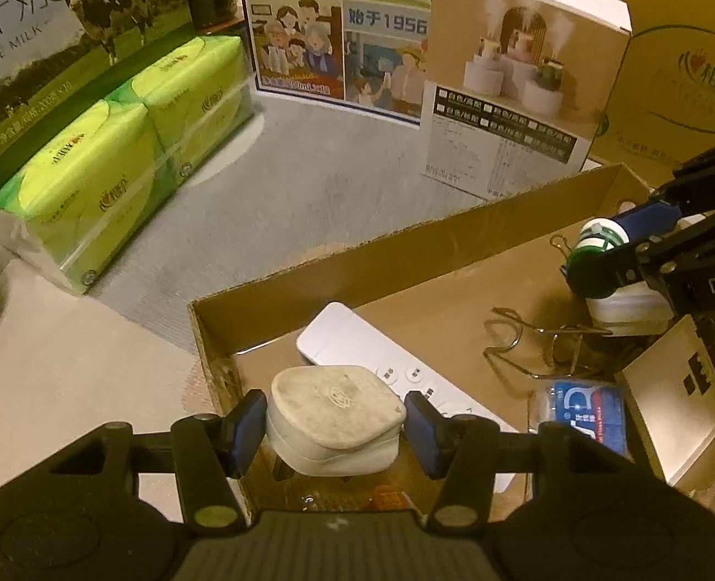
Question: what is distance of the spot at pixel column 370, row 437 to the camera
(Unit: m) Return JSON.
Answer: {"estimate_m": 0.125}

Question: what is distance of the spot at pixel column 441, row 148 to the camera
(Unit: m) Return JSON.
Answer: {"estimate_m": 0.313}

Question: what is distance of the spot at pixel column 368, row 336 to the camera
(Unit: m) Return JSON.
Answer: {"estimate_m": 0.231}

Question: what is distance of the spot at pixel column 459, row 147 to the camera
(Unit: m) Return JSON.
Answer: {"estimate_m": 0.303}

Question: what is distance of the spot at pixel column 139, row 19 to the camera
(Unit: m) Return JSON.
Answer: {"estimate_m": 0.261}

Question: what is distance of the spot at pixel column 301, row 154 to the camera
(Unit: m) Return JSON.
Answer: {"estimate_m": 0.359}

